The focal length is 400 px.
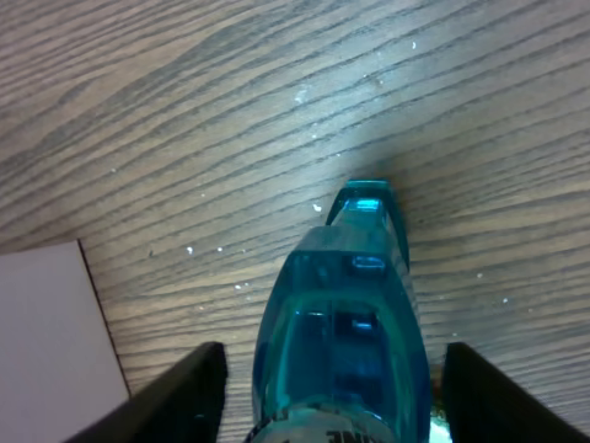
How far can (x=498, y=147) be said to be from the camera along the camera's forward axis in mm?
181

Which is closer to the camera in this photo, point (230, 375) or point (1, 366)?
point (1, 366)

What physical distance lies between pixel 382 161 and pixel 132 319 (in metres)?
0.172

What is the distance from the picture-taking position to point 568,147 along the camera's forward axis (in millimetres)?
174

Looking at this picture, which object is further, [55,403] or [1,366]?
[55,403]

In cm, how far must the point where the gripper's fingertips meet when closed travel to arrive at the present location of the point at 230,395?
16.9

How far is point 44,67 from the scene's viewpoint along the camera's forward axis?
0.726 feet

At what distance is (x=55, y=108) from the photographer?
22.5 centimetres

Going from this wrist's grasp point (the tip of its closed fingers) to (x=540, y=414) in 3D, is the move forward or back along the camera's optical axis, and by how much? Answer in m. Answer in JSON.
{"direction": "back", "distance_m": 0.038}

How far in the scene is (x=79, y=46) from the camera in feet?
0.705

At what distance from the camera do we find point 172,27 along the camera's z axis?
7.96 inches

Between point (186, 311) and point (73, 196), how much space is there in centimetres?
9.1

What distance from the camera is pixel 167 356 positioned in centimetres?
24.5

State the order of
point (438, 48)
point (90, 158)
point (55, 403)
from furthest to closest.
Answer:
point (90, 158)
point (55, 403)
point (438, 48)

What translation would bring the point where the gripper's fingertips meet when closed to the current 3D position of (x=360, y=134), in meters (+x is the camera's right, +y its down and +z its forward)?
(0.025, -0.077, 0.099)

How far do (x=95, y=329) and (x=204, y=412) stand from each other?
0.179 metres

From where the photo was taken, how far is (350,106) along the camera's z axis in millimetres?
192

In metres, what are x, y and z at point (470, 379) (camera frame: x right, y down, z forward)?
(0.033, 0.030, 0.072)

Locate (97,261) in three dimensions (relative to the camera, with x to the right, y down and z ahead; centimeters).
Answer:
(-11.4, 2.3, 24.1)

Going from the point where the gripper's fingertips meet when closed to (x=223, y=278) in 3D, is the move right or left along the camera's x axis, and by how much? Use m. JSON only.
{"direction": "left", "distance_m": 0.047}

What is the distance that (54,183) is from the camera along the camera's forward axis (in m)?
0.236

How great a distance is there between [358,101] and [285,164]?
4.8 cm

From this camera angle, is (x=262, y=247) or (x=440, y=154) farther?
(x=262, y=247)

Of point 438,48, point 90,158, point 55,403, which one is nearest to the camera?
point 438,48

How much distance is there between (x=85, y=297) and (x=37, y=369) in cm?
4.7

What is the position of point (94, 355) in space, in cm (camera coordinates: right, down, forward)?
(-11.1, 7.4, 23.1)

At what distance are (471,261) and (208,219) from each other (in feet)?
0.458
